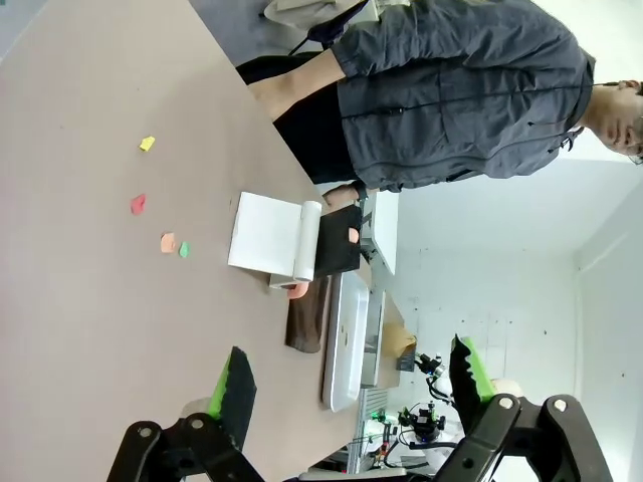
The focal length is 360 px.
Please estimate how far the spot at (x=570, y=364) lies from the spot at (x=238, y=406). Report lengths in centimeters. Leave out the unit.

421

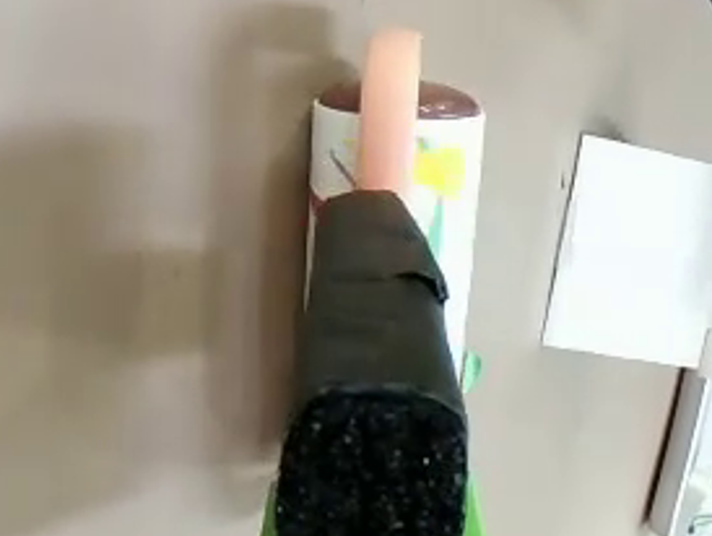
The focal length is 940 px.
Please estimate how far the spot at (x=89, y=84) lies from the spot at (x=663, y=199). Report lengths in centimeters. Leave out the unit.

34

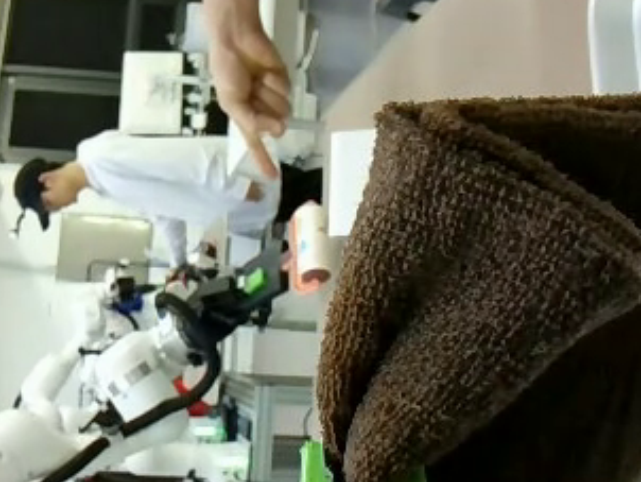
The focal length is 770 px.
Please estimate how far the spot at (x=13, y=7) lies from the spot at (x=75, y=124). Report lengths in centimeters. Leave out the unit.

103

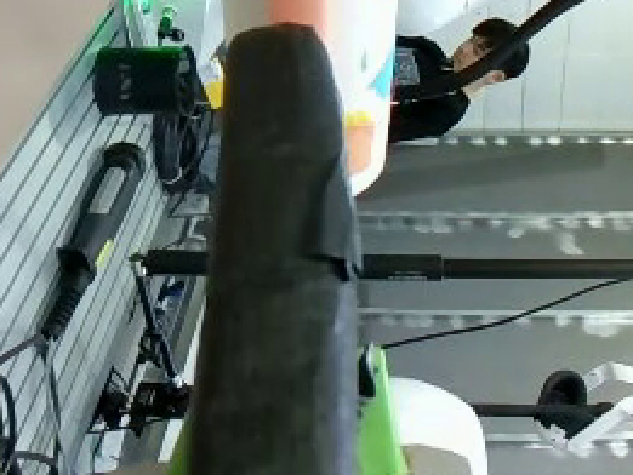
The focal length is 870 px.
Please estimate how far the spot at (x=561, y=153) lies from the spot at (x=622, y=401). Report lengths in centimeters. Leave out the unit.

322

